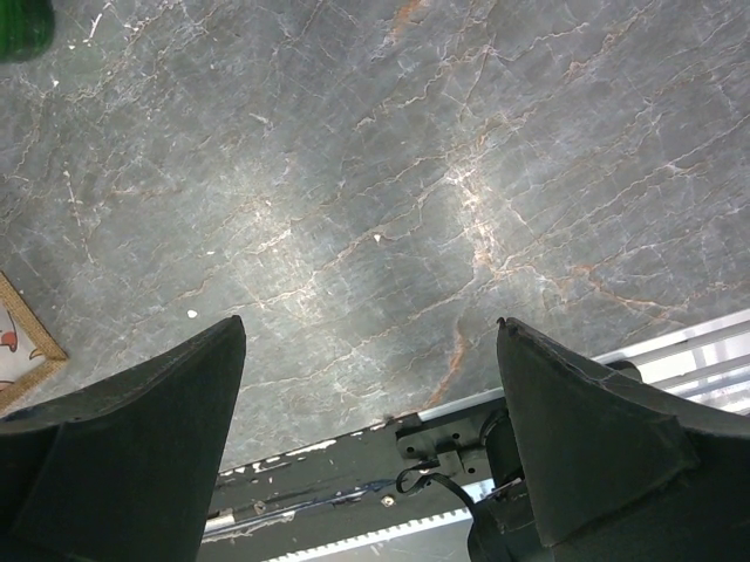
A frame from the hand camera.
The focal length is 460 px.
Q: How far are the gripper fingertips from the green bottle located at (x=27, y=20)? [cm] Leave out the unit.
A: 28.0
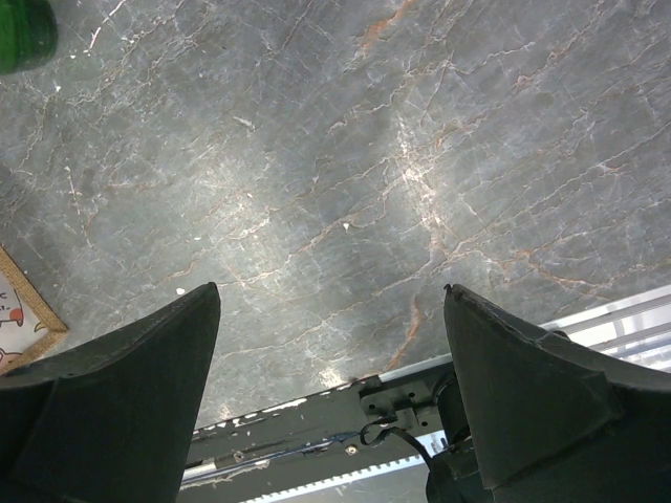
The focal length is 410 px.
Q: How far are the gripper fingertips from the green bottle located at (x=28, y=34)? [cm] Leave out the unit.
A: 26.2
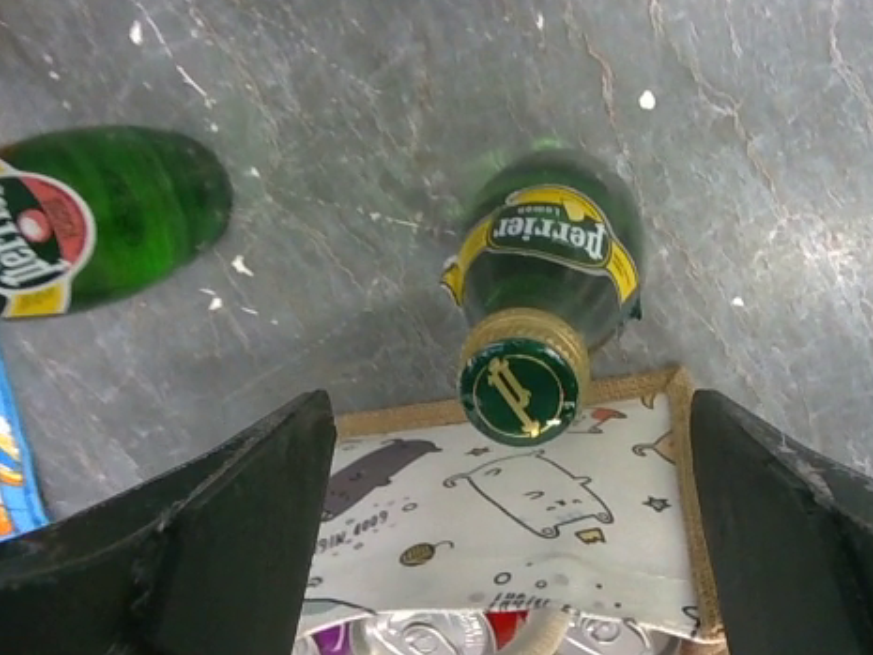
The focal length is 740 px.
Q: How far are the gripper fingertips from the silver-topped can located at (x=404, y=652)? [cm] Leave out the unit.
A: 16.2
